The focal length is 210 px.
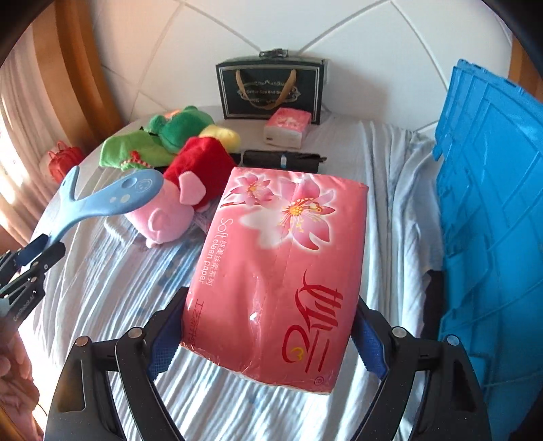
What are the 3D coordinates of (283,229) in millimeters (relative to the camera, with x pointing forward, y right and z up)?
(97, 6, 0)

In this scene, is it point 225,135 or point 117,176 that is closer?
point 225,135

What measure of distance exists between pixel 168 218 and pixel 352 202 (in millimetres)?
241

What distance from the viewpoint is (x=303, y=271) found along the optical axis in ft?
0.28

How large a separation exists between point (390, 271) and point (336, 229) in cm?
22.6

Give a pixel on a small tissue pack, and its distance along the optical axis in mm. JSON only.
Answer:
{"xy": [288, 127], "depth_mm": 407}

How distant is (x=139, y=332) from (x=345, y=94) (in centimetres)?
66.5

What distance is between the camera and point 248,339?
77 millimetres

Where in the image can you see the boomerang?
(112, 197)

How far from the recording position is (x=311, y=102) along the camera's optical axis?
0.45 metres

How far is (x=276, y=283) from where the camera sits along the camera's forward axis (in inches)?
3.36

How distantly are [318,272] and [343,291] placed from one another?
0.047 feet

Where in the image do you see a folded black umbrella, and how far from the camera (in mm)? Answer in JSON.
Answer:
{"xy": [282, 159], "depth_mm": 364}

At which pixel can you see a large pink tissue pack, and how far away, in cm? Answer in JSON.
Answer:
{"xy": [282, 268], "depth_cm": 8.8}

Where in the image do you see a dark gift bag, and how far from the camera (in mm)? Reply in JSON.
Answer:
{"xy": [272, 92], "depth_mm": 450}

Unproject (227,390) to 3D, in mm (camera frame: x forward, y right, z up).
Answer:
(205, -55, -204)

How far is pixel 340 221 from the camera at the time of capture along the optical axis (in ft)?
0.31

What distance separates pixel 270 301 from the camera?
0.269 feet

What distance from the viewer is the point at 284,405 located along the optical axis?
0.19 m

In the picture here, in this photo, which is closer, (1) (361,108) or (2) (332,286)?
(2) (332,286)

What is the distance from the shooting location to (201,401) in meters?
0.20

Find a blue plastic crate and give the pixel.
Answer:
(492, 221)

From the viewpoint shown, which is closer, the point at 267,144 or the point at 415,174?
the point at 415,174
